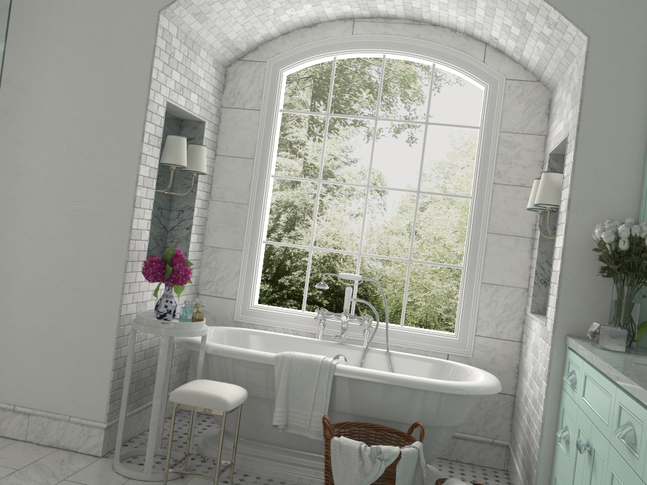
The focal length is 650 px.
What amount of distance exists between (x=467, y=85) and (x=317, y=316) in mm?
6272

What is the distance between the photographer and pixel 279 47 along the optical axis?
504 cm

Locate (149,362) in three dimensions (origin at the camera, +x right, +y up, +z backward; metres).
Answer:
(-1.19, -0.82, -4.43)

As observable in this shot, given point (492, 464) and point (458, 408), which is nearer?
point (458, 408)

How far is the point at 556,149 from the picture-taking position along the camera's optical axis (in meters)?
4.17

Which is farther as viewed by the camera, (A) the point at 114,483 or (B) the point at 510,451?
(B) the point at 510,451

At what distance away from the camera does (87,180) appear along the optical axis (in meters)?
4.01

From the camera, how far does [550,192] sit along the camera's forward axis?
12.4 feet

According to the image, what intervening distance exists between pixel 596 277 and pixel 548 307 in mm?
363

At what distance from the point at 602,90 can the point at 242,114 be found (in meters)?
2.70

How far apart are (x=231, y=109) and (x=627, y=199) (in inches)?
118

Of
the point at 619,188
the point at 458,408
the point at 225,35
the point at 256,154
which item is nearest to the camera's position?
the point at 619,188

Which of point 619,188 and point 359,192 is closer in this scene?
point 619,188

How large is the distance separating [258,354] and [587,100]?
2.35m

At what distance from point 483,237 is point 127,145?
8.38 ft

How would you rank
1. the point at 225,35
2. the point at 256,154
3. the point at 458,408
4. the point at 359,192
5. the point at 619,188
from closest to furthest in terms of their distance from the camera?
the point at 619,188, the point at 458,408, the point at 225,35, the point at 256,154, the point at 359,192

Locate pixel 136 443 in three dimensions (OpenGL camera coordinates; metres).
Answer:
(-1.23, -1.32, -4.28)

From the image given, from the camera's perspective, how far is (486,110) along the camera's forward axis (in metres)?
4.73

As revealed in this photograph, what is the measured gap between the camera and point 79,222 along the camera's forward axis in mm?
4009

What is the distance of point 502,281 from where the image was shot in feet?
15.4

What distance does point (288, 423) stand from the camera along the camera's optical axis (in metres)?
3.79

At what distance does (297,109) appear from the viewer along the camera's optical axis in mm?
10253

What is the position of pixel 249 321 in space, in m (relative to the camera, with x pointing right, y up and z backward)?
(-0.57, -0.62, -5.04)
